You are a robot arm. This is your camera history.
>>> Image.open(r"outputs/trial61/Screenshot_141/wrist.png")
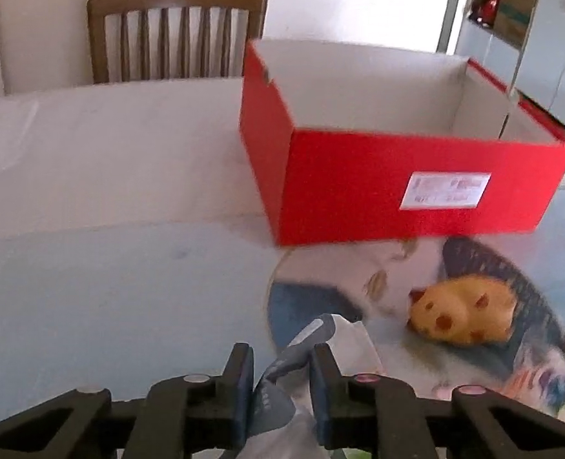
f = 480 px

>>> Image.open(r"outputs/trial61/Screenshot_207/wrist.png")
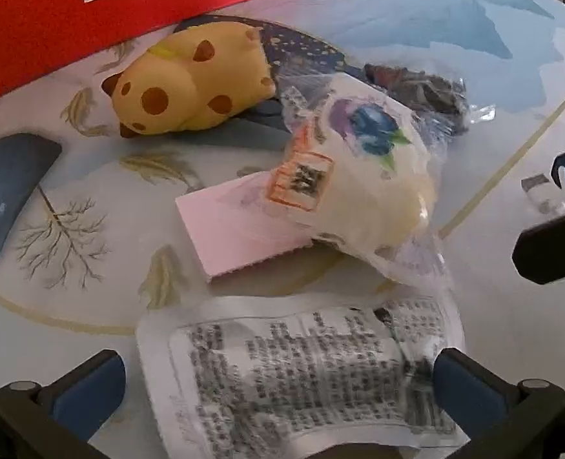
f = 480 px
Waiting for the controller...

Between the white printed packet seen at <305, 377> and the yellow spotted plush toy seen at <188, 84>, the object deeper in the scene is the yellow spotted plush toy.
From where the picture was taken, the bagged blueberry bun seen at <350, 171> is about 16 centimetres away.
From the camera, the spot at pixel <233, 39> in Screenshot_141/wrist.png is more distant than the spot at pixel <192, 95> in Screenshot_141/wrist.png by 62 centimetres.
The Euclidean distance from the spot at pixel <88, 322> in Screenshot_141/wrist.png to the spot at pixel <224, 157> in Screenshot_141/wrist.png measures 24 centimetres.
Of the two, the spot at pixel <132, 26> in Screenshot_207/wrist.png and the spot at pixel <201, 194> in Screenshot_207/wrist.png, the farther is the spot at pixel <132, 26> in Screenshot_207/wrist.png.
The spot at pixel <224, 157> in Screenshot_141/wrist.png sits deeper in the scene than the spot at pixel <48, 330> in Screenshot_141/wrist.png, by 19 centimetres.
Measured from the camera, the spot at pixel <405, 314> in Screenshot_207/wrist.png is 16 centimetres away.
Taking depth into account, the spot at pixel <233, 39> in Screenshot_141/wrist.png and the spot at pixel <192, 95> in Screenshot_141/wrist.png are 71 centimetres apart.
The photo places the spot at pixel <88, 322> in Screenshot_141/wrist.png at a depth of 32 centimetres.
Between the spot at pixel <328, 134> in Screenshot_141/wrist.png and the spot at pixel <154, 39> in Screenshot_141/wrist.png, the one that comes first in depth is the spot at pixel <328, 134> in Screenshot_141/wrist.png.
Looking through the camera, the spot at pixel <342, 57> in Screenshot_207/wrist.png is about 29 centimetres away.
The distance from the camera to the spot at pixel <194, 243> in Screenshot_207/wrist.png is 18 centimetres.
